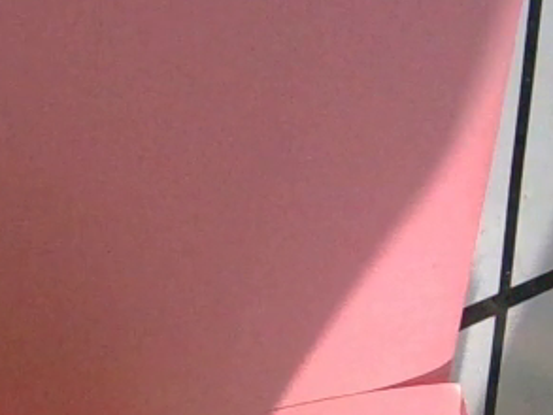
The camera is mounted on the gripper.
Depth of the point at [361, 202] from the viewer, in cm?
~10.5 centimeters
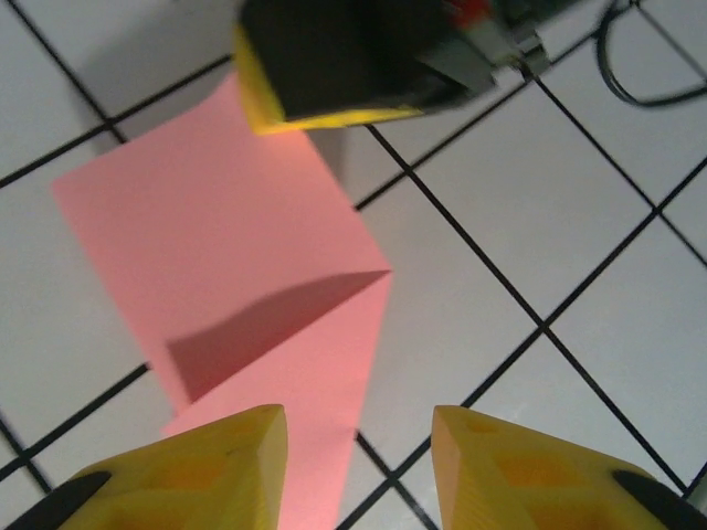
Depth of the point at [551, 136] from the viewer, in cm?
~23.8 centimeters
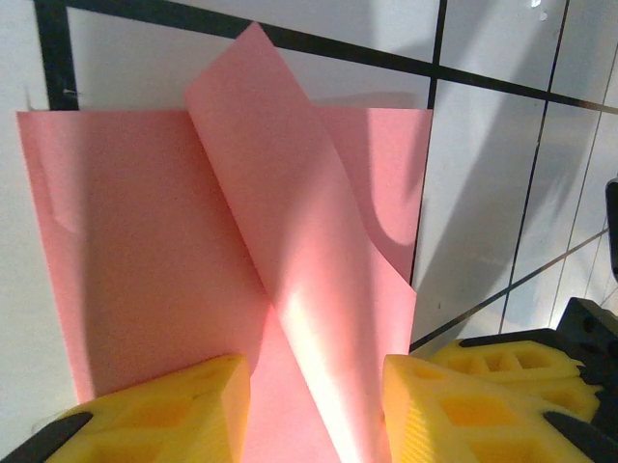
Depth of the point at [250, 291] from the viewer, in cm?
~9.0 centimeters
